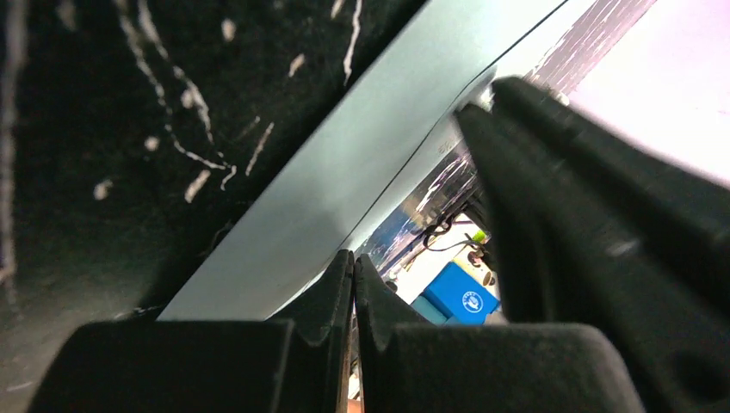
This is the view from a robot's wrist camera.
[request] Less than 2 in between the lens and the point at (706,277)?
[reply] no
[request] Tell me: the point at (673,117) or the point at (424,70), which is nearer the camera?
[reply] the point at (424,70)
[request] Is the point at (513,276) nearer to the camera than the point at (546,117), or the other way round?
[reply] the point at (546,117)
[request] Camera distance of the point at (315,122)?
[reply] 2 in
